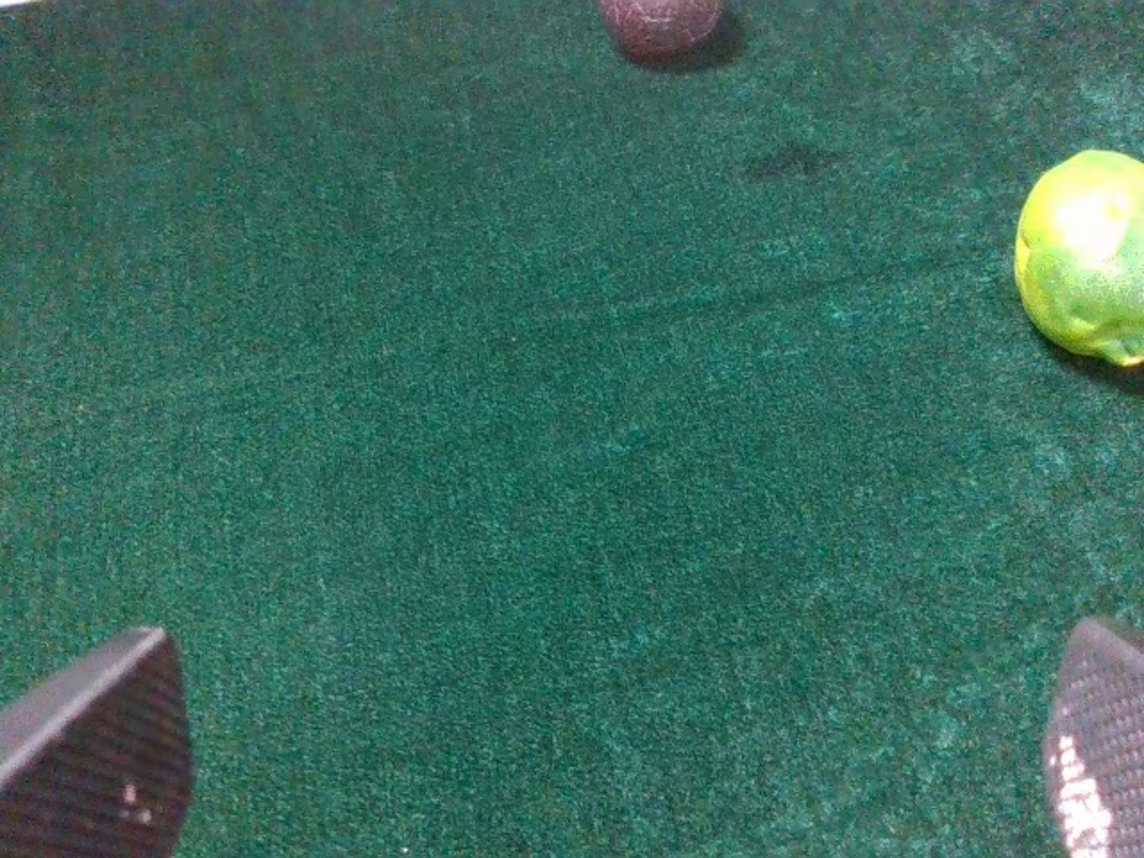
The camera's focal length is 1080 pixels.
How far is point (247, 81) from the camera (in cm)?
53.9
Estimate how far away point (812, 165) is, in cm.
50.0
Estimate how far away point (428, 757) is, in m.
0.358
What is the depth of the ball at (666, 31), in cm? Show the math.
Physical span ≈ 5.0 cm
Opposite edges: (610, 31), (712, 31)
Span in pixels = 712 − 610 = 102 px
Distance = focal length × physical span / span in pixels = 1080 × 5.0 / 102 = 52.9 cm
